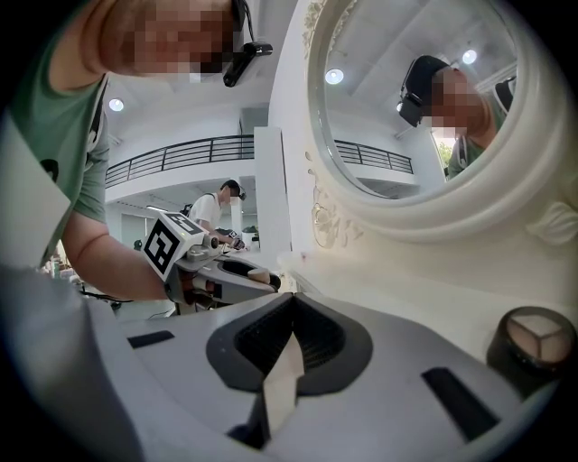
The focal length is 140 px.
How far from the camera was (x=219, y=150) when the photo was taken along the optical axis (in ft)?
9.355

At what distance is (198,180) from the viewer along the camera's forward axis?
2704 mm

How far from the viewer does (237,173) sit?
2827 millimetres

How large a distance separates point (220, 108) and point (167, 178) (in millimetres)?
2362

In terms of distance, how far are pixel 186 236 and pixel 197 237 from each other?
0.83 inches

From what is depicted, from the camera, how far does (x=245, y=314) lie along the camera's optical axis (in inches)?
2.69

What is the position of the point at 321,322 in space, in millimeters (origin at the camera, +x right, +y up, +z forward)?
(18, -57, 72)

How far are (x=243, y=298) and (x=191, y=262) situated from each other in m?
0.085

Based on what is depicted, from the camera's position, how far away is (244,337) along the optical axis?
5.5 cm

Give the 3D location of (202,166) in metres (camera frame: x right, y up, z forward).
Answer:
(-2.076, 1.468, 2.722)

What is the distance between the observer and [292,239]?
1066mm

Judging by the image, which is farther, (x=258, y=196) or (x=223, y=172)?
(x=223, y=172)

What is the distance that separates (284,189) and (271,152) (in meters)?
0.336

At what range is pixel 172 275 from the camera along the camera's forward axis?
147mm

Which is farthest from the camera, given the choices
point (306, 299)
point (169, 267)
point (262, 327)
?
point (169, 267)

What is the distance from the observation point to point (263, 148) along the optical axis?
1023 mm

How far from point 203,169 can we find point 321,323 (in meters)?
3.660

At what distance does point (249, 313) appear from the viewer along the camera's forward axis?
70 millimetres

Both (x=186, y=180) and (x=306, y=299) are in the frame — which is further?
(x=186, y=180)

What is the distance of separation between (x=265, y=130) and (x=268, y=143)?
145mm

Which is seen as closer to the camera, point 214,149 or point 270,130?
point 270,130

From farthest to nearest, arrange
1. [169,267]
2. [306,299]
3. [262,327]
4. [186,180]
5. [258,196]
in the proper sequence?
[186,180] > [258,196] > [169,267] > [306,299] > [262,327]

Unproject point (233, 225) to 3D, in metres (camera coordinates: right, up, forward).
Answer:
(-1.224, 0.078, 2.770)
